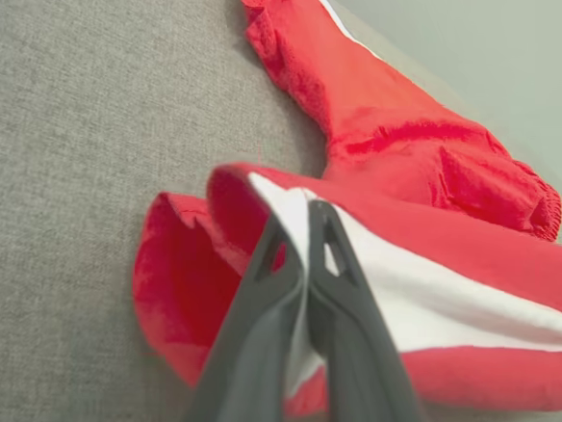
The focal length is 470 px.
point (13, 332) depth value:
13 centimetres
point (429, 318) depth value:
15 centimetres
point (98, 291) depth value:
15 centimetres
point (5, 303) depth value:
13 centimetres
point (391, 144) depth value:
29 centimetres
point (176, 123) depth value:
20 centimetres
point (31, 323) camera distance:
14 centimetres
Euclidean distance point (429, 318) to point (31, 323):
12 centimetres
